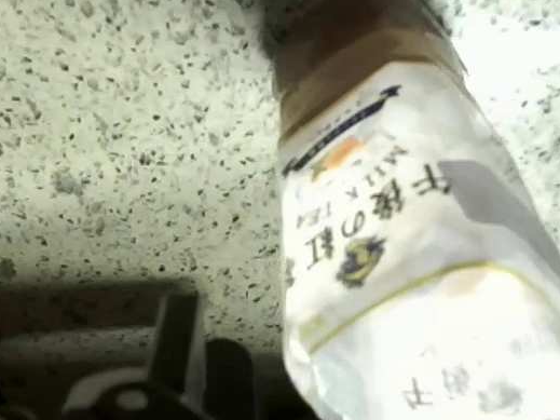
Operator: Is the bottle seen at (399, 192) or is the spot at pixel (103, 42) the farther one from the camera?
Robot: The spot at pixel (103, 42)
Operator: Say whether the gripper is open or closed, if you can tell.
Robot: Can't tell for sure
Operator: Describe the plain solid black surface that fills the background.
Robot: The surface isn't plain black; it is pale with dark speckles.
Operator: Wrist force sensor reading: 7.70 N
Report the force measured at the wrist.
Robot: 7.70 N
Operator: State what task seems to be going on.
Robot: The robot seems to be reaching for or handling a bottle of milk tea.
